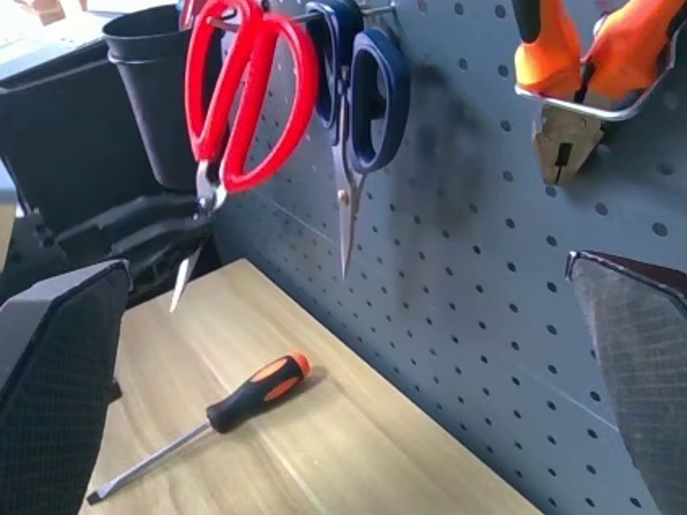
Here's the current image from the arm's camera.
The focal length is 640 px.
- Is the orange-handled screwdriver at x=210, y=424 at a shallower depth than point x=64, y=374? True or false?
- false
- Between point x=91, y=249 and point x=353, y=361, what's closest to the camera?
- point x=91, y=249
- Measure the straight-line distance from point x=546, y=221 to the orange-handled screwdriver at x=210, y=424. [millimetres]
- 293mm
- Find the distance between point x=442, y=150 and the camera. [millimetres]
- 320mm
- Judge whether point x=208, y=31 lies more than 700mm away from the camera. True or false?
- false
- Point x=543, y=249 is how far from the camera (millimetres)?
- 289mm
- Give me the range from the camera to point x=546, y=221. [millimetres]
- 280mm
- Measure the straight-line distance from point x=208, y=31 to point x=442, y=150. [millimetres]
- 149mm
